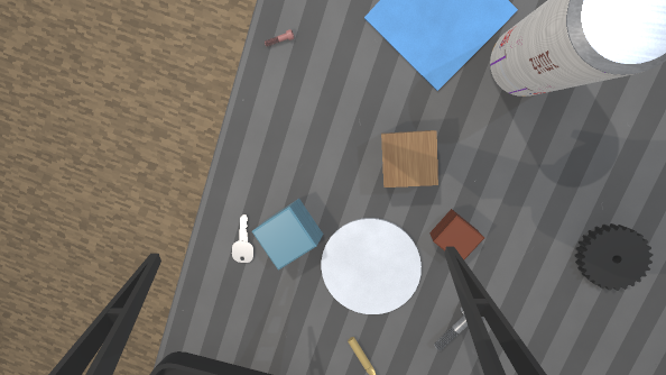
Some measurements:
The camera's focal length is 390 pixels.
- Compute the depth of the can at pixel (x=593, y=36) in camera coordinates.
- 16.8 cm
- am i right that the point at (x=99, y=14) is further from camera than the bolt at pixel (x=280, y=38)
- yes
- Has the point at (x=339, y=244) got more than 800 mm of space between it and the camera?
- no
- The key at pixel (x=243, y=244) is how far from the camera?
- 34.4 cm
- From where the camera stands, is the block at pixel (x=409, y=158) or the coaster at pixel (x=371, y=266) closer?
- the block
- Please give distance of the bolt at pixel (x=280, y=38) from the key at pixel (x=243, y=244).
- 17.7 cm
